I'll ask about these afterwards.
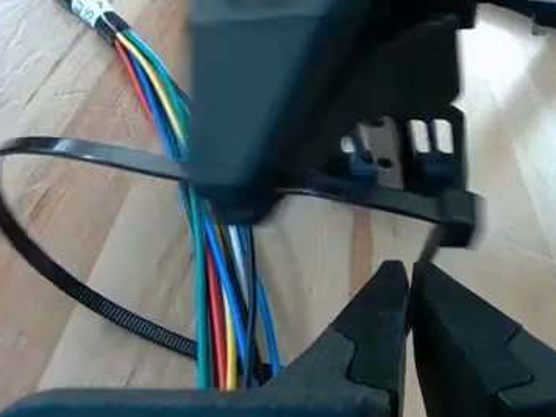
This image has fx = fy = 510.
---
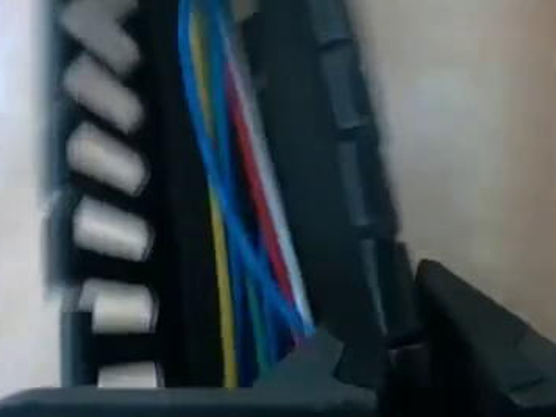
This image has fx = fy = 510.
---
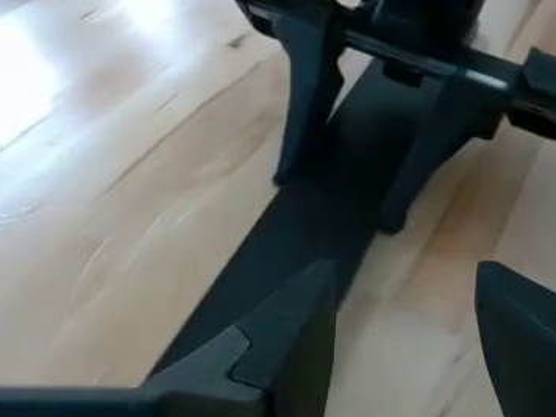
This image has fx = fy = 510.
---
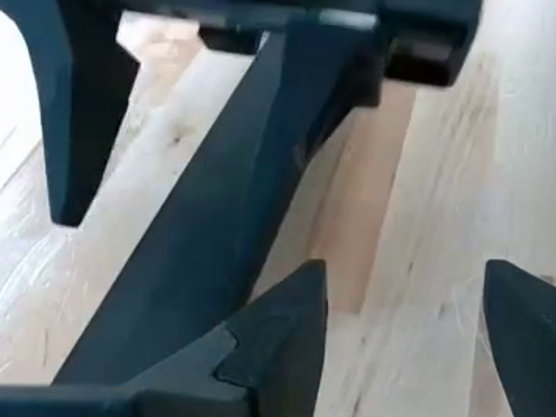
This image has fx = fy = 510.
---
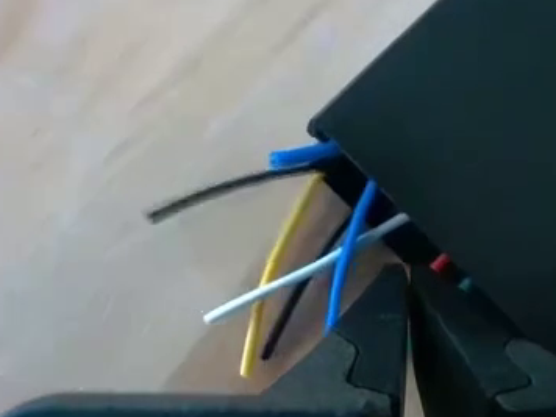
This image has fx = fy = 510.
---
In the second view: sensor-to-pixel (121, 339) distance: 106 mm
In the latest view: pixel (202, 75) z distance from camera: 122 mm
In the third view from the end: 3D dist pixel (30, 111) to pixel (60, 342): 147 mm
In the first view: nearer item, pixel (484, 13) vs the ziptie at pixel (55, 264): the ziptie at pixel (55, 264)
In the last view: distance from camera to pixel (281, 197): 119 mm
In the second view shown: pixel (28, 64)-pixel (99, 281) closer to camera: pixel (99, 281)
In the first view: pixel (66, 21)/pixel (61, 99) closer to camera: pixel (61, 99)
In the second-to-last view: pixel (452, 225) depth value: 209 mm
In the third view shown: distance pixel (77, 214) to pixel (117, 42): 141 mm
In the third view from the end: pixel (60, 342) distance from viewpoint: 208 mm
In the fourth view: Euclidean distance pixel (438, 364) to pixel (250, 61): 199 mm
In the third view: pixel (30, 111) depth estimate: 298 mm
